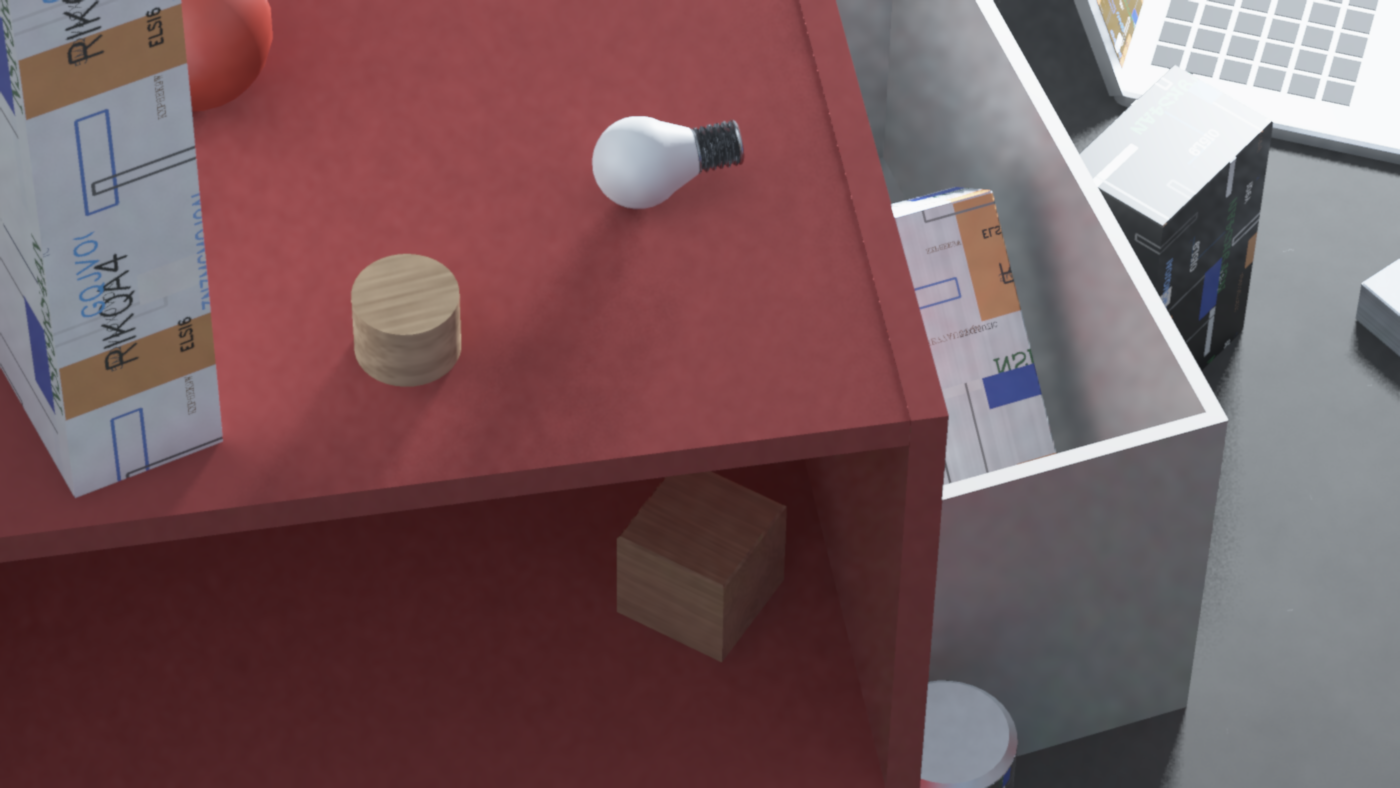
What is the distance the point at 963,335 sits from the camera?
2431 mm

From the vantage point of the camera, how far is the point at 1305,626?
8.190 ft

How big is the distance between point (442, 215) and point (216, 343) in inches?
3.86

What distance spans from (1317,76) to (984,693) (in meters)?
0.56

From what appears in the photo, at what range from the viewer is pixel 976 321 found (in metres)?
2.43

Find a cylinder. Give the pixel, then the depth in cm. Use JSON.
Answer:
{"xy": [406, 320], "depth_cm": 170.9}

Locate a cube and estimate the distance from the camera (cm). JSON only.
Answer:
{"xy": [701, 560], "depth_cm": 189.2}

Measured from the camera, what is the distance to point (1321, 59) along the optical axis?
2734 mm

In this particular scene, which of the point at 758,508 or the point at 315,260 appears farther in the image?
the point at 758,508

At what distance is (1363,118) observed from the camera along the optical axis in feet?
8.88

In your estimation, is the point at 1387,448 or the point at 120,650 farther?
the point at 1387,448

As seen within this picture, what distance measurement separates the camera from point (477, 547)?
1955 millimetres

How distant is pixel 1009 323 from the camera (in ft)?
7.99

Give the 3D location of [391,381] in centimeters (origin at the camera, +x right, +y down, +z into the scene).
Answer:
(-10.7, -0.4, 172.5)

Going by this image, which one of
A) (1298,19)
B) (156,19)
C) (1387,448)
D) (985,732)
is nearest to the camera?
(156,19)

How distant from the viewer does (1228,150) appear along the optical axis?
8.160 ft

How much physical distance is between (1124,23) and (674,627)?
2.907 ft

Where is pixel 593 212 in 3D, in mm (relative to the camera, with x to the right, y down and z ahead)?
(-38, -65, 1779)

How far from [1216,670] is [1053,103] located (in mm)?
393
